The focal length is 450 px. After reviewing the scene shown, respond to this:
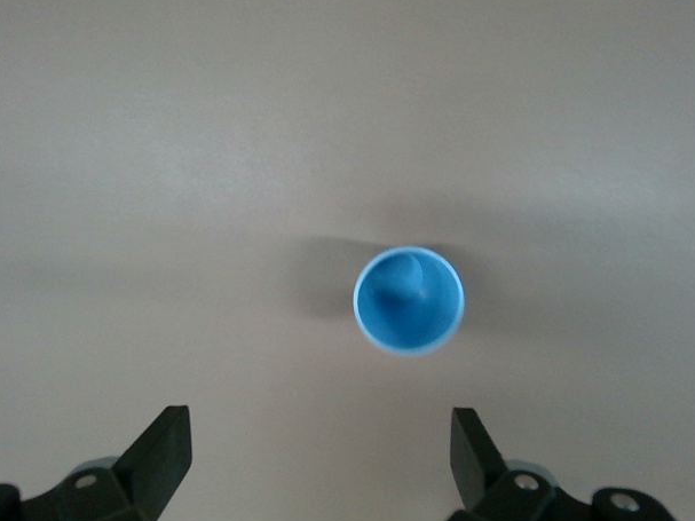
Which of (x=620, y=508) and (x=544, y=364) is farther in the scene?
(x=544, y=364)

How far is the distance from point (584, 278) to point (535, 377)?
0.360ft

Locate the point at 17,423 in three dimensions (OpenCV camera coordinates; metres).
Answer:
(-0.343, 0.169, 0.456)

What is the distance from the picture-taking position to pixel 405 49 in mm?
405

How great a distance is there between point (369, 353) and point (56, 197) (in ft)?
1.113

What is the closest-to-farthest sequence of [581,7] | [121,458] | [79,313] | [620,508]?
[620,508] < [121,458] < [581,7] < [79,313]

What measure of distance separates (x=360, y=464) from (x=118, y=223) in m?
0.344

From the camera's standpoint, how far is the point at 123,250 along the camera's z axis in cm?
43.2

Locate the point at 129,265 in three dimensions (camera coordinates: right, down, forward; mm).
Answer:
(-213, 5, 433)

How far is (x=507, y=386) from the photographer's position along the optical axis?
1.468 ft

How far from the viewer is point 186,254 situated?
1.417 ft

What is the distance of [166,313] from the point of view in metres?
0.440

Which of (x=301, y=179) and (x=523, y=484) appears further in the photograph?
(x=301, y=179)

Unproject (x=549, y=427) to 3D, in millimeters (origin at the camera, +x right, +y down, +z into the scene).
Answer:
(208, 173, 453)

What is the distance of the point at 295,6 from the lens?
40.1cm

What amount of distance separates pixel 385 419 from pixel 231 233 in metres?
0.244

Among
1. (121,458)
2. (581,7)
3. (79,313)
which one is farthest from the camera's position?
(79,313)

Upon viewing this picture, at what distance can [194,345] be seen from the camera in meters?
0.444

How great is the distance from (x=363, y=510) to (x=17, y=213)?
1.511ft

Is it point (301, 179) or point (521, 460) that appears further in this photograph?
point (521, 460)

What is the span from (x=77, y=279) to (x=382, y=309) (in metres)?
0.303

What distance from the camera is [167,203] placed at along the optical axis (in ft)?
1.395

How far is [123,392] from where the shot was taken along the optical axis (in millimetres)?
451
